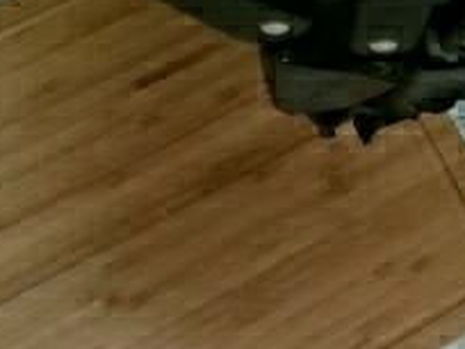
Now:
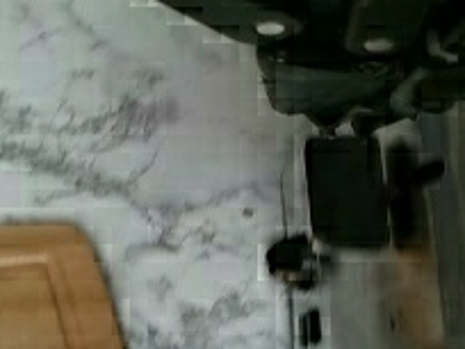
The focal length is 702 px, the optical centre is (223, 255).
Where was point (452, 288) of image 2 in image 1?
out of view
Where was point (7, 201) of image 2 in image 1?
out of view
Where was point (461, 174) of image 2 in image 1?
out of view
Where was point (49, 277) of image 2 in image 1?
out of view
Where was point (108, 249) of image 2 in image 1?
out of view
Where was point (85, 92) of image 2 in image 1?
out of view
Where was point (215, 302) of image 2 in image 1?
out of view
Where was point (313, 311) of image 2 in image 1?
out of view
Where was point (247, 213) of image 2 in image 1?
out of view
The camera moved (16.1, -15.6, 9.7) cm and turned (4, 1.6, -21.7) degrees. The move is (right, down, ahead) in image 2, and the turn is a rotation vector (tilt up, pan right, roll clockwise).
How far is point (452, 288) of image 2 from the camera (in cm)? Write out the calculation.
Same point in image 1: out of view, so can't triangulate
Depth ≈ 22.0 cm
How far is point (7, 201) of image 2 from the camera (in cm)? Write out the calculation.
Same point in image 1: out of view, so can't triangulate
Depth ≈ 36.8 cm
